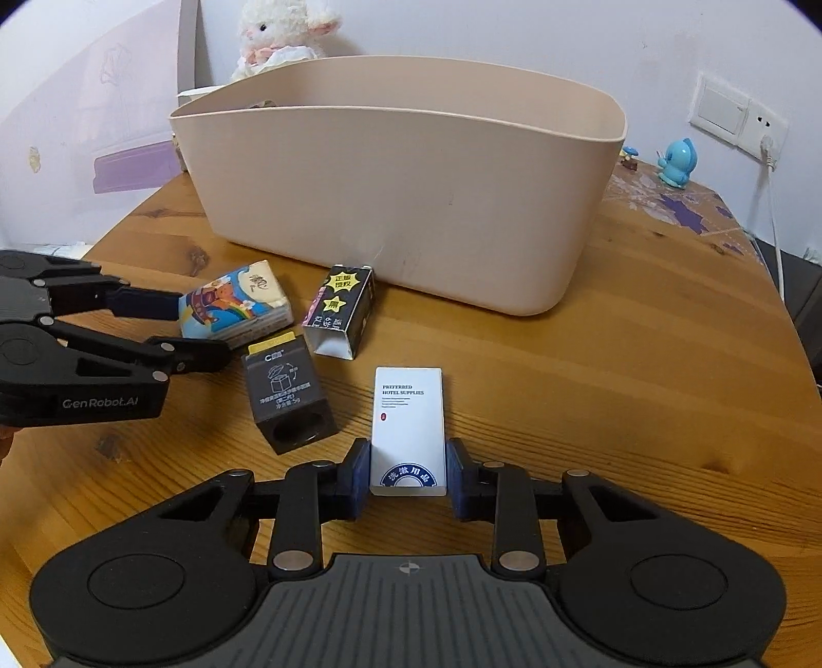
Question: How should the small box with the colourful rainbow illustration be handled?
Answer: It should be held gently by its opposite sides, with only light pressure, so that the packaging is not dented.

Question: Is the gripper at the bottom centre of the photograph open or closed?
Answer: Its jaws are closed against the two sides of a small white box, which keeps them apart.

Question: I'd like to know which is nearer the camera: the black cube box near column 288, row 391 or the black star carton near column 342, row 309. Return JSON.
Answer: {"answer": "black cube box"}

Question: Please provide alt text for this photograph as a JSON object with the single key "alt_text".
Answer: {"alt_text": "Two black grippers among small printed boxes on a wooden table, with a large beige bin behind them."}

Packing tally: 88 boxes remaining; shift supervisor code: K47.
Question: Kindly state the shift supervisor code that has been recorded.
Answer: The recorded shift supervisor code is K47.

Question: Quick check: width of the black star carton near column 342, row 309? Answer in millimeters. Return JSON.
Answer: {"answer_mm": 33}

